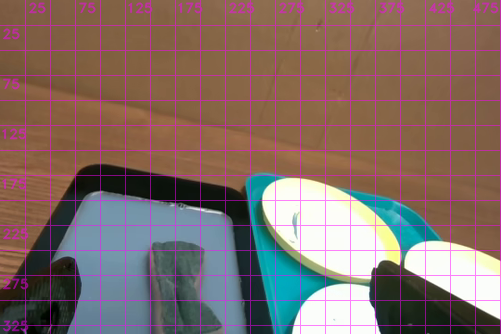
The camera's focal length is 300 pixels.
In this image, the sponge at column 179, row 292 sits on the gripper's left.
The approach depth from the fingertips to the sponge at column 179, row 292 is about 10.4 centimetres.
